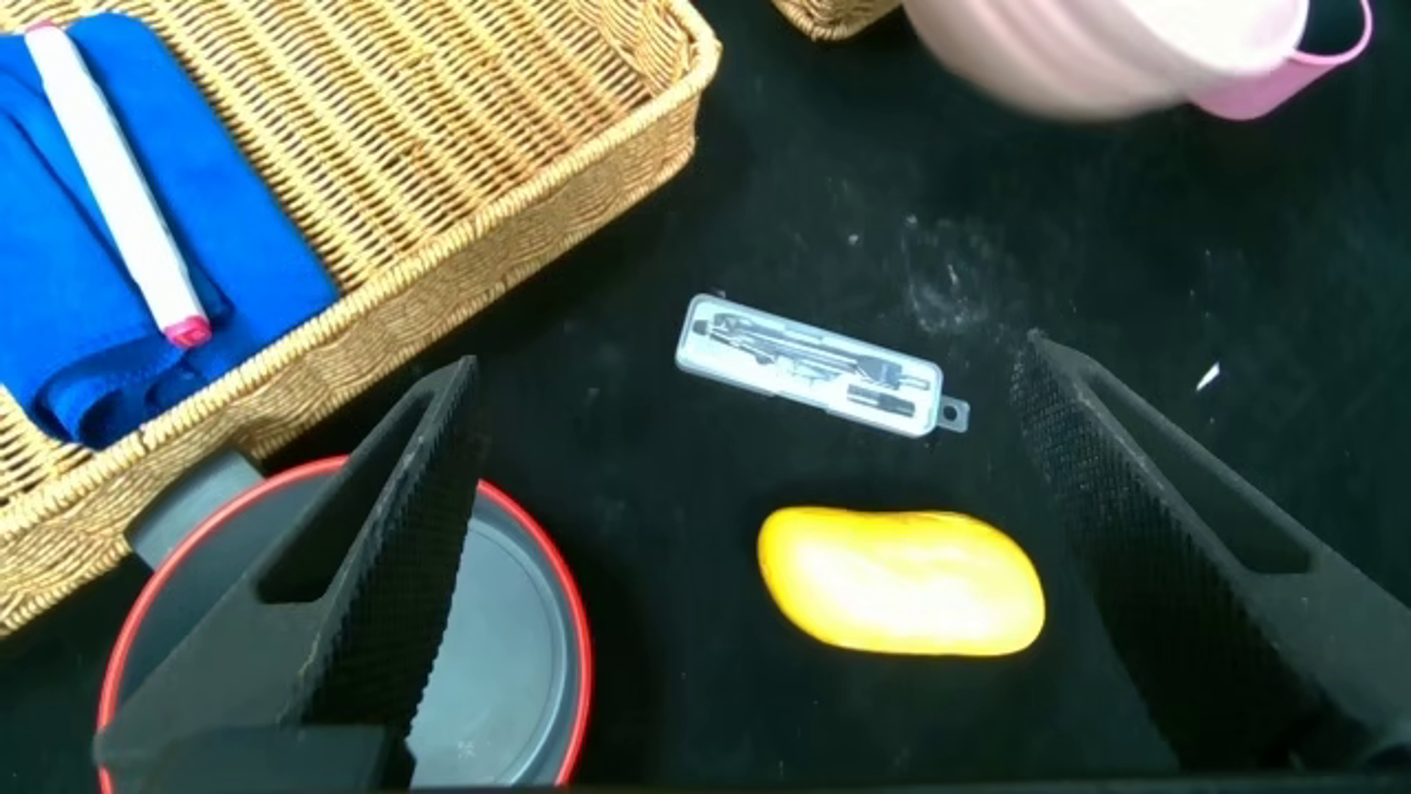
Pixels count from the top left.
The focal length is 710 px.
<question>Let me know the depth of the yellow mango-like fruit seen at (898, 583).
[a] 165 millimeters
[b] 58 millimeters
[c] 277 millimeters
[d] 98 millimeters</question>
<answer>c</answer>
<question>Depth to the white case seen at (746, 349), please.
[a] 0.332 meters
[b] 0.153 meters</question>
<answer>a</answer>
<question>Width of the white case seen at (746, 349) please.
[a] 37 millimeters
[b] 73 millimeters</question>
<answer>a</answer>
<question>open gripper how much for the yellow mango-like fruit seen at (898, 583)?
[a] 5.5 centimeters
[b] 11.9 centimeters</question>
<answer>a</answer>
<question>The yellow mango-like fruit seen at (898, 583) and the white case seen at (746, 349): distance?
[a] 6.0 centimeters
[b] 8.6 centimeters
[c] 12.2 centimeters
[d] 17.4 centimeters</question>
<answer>c</answer>
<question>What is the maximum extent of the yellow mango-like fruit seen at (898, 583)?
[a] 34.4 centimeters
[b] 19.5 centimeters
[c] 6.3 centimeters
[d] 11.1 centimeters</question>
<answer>d</answer>
